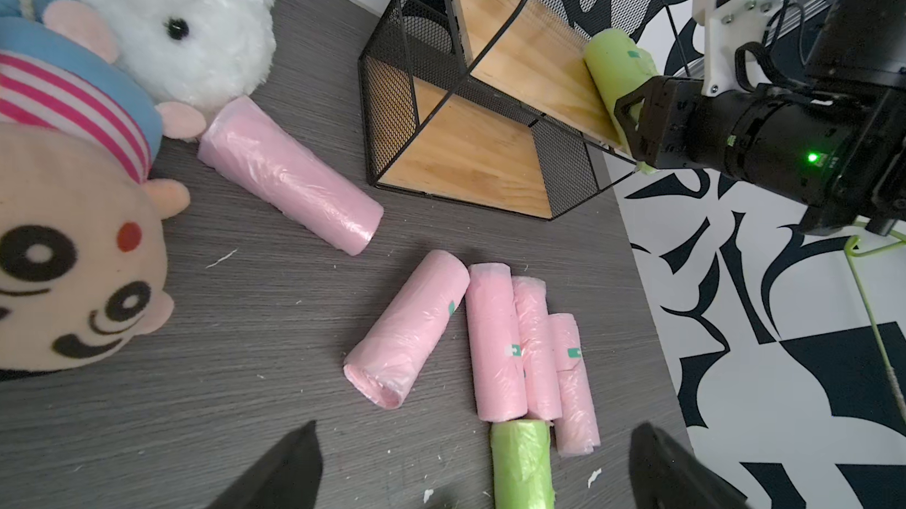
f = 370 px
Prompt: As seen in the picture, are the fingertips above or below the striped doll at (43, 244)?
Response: below

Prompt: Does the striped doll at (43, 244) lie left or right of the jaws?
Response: left

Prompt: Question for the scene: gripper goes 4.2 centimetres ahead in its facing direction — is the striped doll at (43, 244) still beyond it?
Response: yes

